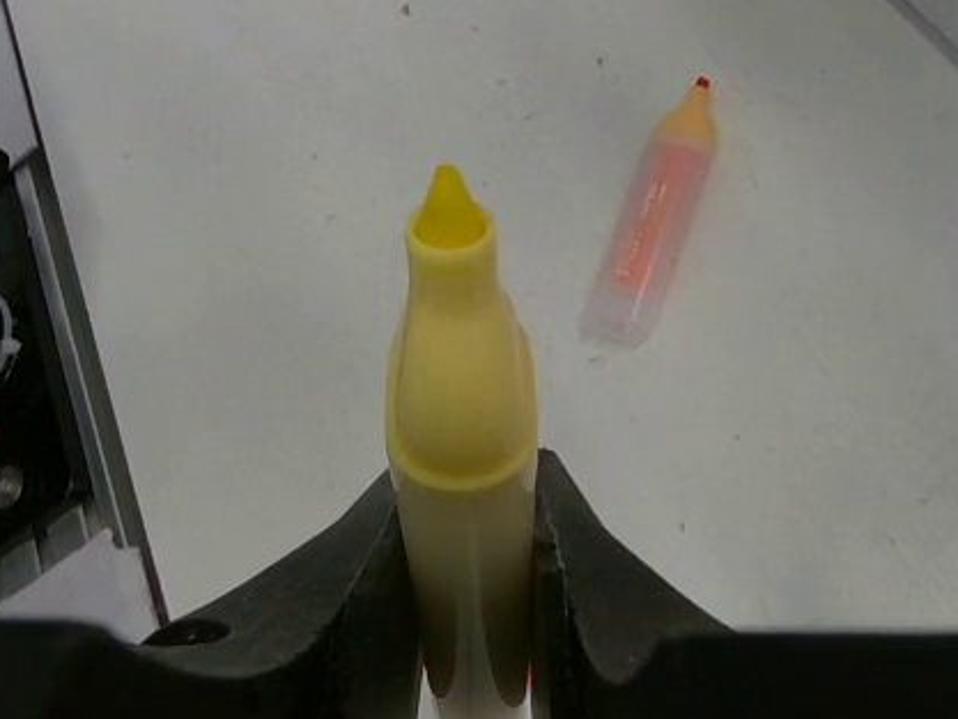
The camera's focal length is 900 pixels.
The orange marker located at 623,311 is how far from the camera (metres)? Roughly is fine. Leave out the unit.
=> 0.32
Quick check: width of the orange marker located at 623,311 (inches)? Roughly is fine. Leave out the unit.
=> 1
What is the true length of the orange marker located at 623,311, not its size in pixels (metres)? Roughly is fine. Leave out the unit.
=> 0.11
